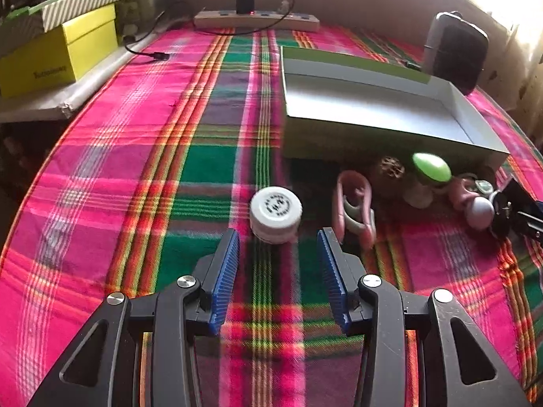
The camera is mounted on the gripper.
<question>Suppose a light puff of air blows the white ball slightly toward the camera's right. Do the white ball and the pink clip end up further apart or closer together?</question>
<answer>Further apart</answer>
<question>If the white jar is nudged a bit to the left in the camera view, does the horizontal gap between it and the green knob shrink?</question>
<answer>No</answer>
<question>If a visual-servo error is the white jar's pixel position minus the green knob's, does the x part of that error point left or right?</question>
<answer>Left</answer>
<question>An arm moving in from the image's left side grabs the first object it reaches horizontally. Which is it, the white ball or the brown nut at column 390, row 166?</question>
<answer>The brown nut</answer>
